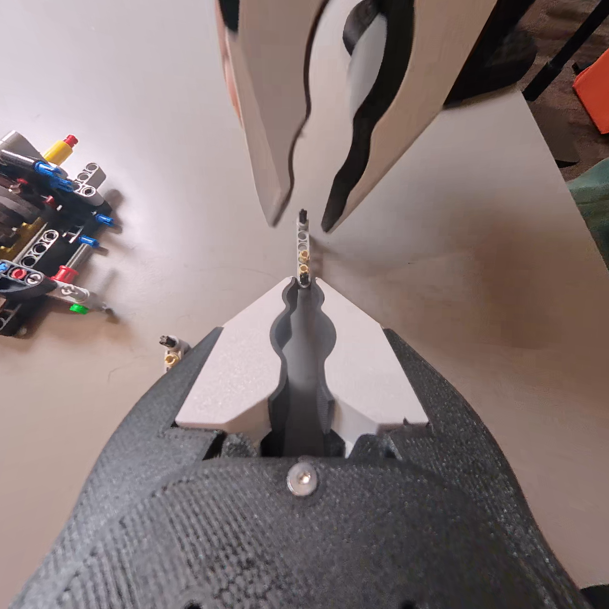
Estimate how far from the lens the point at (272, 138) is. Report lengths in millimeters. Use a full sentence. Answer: The camera sees the point at (272, 138) at a depth of 85 mm.
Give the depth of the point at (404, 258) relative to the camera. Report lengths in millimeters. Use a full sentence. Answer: Relative to the camera, the point at (404, 258) sits at a depth of 176 mm.
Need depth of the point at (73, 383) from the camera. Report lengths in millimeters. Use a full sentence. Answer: As far as I can tell, the point at (73, 383) is 128 mm from the camera.
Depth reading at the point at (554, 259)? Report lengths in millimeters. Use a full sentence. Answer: The camera's distance to the point at (554, 259) comes out to 191 mm.
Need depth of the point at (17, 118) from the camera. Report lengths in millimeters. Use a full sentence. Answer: The distance from the camera to the point at (17, 118) is 171 mm.
